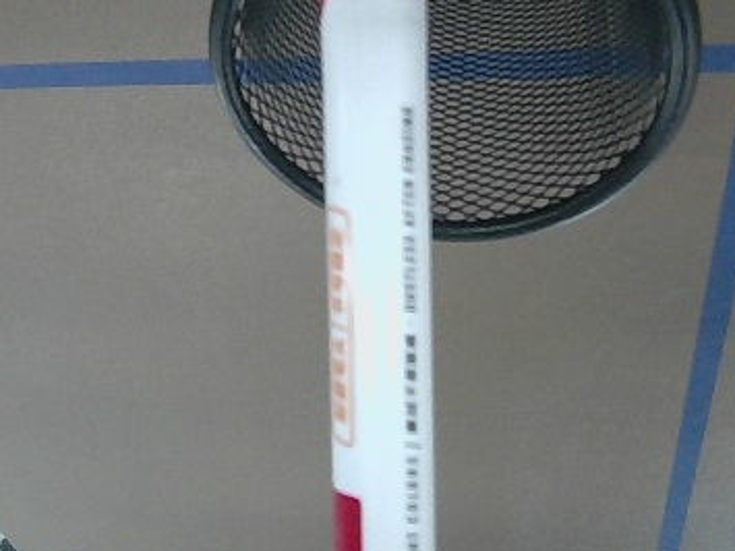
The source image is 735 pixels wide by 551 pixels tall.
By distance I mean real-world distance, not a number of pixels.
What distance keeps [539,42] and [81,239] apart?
0.225 metres

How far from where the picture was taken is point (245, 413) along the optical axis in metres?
0.475

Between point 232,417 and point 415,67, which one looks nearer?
point 415,67

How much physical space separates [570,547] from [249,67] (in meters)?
0.399

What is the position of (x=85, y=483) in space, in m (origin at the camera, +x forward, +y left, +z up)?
(0.557, 0.163, -0.120)

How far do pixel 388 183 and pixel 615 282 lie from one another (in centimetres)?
26.7

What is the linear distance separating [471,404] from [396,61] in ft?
1.116

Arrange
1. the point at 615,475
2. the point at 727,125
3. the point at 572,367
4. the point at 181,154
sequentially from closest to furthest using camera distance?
1. the point at 727,125
2. the point at 181,154
3. the point at 572,367
4. the point at 615,475

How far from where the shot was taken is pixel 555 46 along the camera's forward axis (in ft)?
0.792

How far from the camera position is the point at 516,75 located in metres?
0.244

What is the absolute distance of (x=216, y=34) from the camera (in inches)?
7.08

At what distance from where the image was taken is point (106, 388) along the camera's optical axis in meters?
0.478

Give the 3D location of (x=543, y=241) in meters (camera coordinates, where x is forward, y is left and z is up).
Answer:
(0.357, -0.064, 0.013)

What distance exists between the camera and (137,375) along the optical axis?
18.29 inches

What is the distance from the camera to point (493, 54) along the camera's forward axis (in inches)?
9.99

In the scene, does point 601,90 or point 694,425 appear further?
point 694,425

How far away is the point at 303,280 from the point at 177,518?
0.244 m

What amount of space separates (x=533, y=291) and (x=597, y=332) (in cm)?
3.4

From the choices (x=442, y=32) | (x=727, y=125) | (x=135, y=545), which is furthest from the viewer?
(x=135, y=545)

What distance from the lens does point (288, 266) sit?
0.388m

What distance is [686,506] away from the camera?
0.477 meters

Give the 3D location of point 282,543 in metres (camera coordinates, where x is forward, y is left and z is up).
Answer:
(0.573, 0.050, -0.156)
